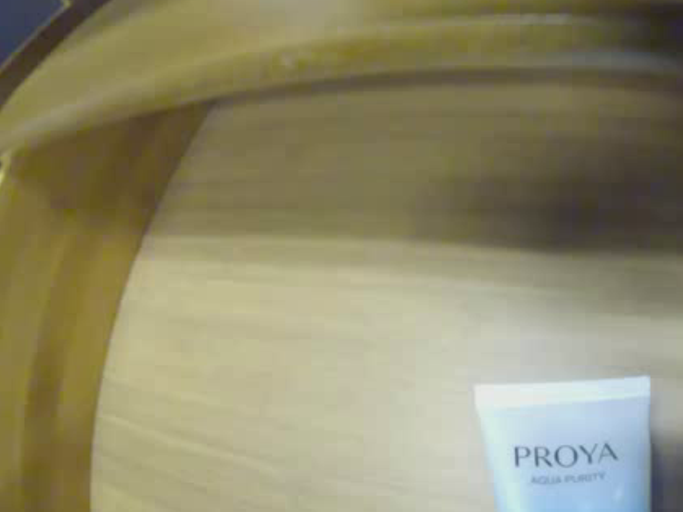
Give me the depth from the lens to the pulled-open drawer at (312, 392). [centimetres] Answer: around 18.7 cm
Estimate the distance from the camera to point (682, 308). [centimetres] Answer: around 14.0 cm
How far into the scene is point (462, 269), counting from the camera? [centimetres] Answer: around 18.2 cm
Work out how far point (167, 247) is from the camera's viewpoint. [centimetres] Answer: around 26.6 cm
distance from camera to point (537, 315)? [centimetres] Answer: around 16.2 cm
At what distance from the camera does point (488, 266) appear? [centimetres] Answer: around 17.8 cm
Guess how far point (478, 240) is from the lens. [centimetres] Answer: around 18.5 cm
